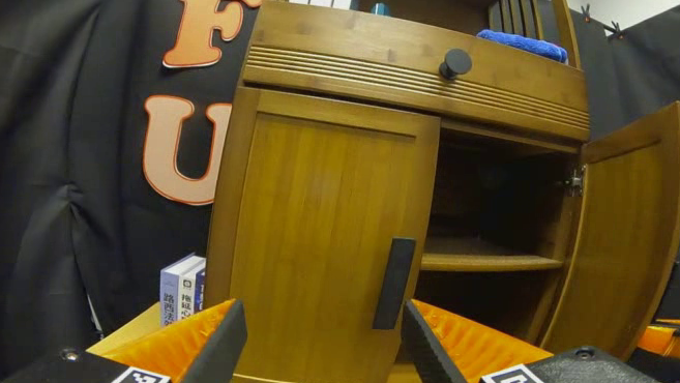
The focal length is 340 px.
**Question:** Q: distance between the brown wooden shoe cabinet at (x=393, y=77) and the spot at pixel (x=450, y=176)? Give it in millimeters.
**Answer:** My estimate is 450 millimeters.

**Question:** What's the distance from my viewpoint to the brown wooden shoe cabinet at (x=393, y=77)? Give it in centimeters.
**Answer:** Somewhere near 42.4 centimeters.

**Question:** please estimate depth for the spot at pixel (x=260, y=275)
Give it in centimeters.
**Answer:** Maybe 43.3 centimeters.

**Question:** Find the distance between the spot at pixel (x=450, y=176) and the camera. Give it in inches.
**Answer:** Around 31.5 inches.

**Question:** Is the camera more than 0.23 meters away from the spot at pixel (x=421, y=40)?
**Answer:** Yep.

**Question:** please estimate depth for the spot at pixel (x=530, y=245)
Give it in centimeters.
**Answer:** It's 59.1 centimeters away.

